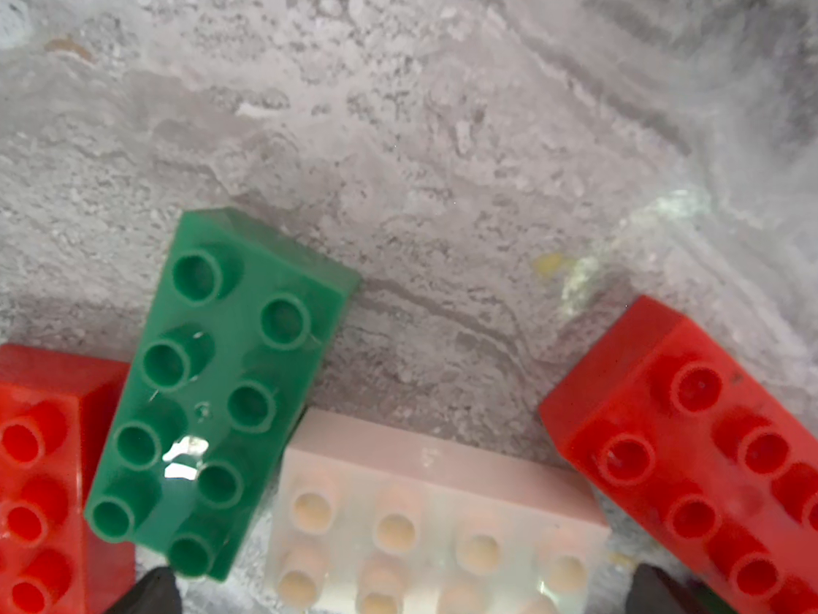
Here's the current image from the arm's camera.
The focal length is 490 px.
1. Moving from the green brick at [222, 389] to the pale pink brick at [435, 532], does the horizontal pixel coordinate increase?
yes
2. Within the frame, could more equal-width items be lined up side by side to the left of the green brick at [222, 389] than to its right?
no
3. Would sliding the pale pink brick at [435, 532] a little rightward in the image bring it nearer to the red brick at [15, 492]?
no
4. If a marble started at the red brick at [15, 492] and rolled straight toward the right edge of the photo, would it cross the photo's centre line?
yes
